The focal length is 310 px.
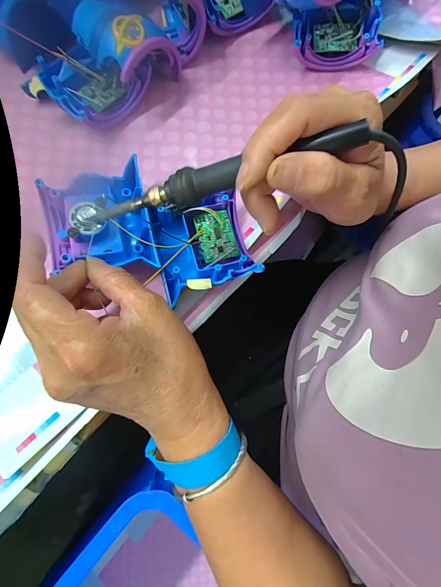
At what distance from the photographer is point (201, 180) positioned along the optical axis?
0.18 metres

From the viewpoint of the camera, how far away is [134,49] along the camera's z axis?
0.25 m

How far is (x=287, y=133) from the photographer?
154mm

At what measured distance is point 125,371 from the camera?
16.4 centimetres

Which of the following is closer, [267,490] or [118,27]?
[267,490]

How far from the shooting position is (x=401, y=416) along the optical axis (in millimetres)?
169

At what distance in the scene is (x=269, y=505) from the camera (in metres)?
0.21

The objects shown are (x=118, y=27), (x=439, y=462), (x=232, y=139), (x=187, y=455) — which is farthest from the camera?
(x=232, y=139)

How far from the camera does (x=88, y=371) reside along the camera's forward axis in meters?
0.15

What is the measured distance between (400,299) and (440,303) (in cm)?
2.9

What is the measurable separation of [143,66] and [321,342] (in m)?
0.29

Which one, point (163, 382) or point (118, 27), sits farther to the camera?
point (118, 27)

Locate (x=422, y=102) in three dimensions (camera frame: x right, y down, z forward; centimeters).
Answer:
(30.6, -28.9, 46.5)

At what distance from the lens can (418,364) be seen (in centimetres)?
18.1

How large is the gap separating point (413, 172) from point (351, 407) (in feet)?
0.64

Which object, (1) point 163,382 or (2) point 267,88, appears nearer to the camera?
(1) point 163,382

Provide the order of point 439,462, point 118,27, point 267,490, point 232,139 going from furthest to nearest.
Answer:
1. point 232,139
2. point 118,27
3. point 267,490
4. point 439,462

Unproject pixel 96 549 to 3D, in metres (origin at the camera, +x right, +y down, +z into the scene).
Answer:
(-0.120, 0.249, 0.300)

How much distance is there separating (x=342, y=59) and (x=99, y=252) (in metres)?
0.31

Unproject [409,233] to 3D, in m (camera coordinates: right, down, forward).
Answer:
(0.139, -0.044, 0.226)

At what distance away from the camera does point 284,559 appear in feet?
0.66

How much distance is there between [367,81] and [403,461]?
34.5 cm

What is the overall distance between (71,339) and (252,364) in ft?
0.83
